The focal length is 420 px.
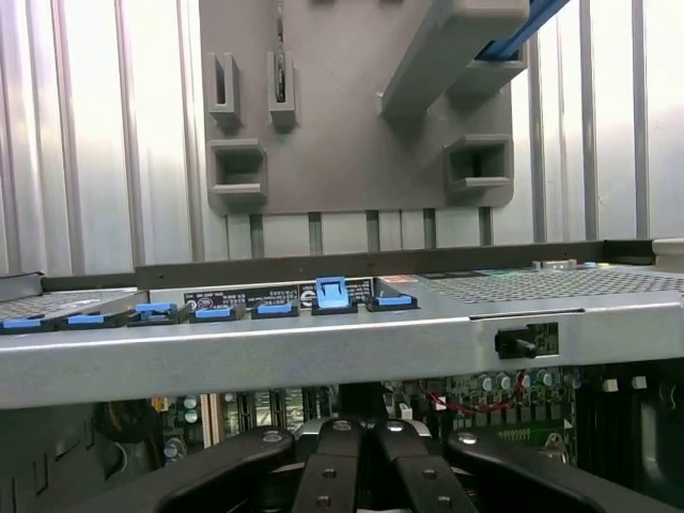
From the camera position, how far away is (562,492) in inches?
3.16

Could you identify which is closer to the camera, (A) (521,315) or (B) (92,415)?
(A) (521,315)

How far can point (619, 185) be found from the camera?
0.305m

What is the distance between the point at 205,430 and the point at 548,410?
0.743 feet

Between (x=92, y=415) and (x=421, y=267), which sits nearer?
(x=92, y=415)

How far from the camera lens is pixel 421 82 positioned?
0.751 ft

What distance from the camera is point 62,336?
0.126 meters

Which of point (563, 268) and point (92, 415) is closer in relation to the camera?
point (92, 415)

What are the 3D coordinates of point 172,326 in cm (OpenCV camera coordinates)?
(-5.4, 2.1, 13.5)

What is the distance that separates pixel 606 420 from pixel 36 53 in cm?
45.2

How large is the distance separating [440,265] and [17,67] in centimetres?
30.4

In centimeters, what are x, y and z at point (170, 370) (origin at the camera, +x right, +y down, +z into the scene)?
(-4.8, 3.1, 11.8)

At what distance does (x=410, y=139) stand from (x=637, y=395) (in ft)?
0.766

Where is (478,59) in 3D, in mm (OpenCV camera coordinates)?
(83, -123, 253)

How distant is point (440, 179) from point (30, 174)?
274mm

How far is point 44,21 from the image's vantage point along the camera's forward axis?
27.1cm

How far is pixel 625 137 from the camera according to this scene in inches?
12.00

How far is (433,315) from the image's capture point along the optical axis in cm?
13.1

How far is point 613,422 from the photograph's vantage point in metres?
0.285

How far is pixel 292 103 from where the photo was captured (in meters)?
0.257

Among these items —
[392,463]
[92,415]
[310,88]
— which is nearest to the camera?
[392,463]

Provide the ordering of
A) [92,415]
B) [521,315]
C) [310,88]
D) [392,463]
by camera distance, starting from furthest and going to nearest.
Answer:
[310,88]
[92,415]
[521,315]
[392,463]

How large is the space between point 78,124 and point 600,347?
31.5cm
